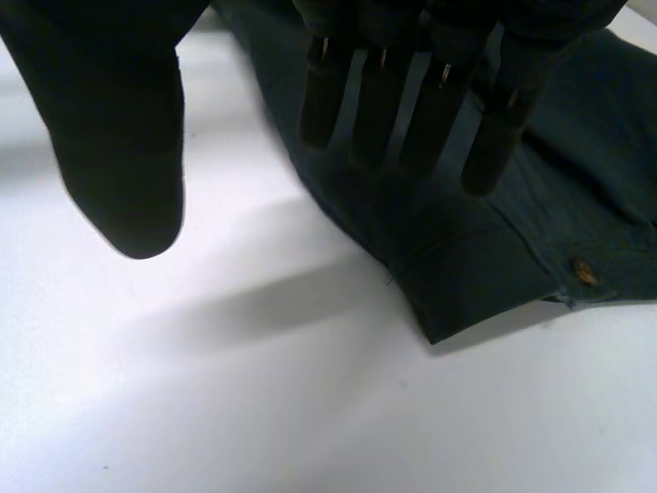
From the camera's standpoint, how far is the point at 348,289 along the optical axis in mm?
236

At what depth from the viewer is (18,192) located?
0.25 metres

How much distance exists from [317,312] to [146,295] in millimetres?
95

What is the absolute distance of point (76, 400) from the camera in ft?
0.64

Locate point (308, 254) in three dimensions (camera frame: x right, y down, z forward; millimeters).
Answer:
(-10, 7, 245)

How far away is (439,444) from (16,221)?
268mm

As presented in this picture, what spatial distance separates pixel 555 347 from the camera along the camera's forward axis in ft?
0.77

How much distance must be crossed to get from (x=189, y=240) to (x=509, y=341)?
0.20m

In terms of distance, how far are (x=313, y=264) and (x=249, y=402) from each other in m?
0.08

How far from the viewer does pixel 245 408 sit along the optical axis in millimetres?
200

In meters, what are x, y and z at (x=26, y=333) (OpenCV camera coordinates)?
(-0.153, 0.046, 0.206)

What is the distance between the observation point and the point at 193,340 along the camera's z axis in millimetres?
212

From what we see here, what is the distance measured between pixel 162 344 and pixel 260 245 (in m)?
0.08

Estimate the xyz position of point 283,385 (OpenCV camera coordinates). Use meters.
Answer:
(-0.021, 0.073, 0.206)

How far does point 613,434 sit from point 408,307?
126mm

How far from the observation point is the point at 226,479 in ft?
0.61

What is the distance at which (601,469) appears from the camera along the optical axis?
0.20 meters

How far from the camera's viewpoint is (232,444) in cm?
19.2
